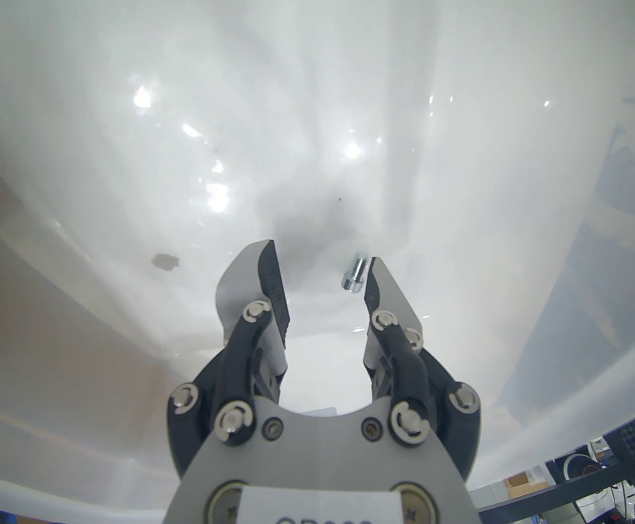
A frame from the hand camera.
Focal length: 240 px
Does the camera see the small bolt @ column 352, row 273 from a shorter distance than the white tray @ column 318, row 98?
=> no
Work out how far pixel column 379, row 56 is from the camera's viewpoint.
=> approx. 8.4 cm
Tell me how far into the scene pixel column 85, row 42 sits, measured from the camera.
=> approx. 7.4 cm
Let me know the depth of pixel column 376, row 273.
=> approx. 12.0 cm
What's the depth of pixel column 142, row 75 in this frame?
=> approx. 8.2 cm
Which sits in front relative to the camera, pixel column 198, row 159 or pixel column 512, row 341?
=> pixel column 198, row 159
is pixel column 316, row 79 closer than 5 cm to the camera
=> no
